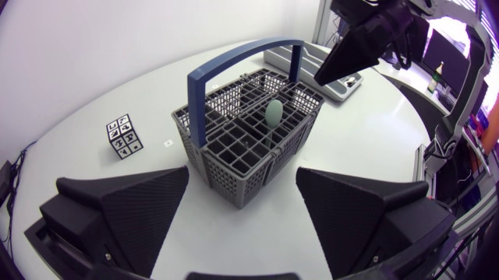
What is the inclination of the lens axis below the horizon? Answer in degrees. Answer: 50
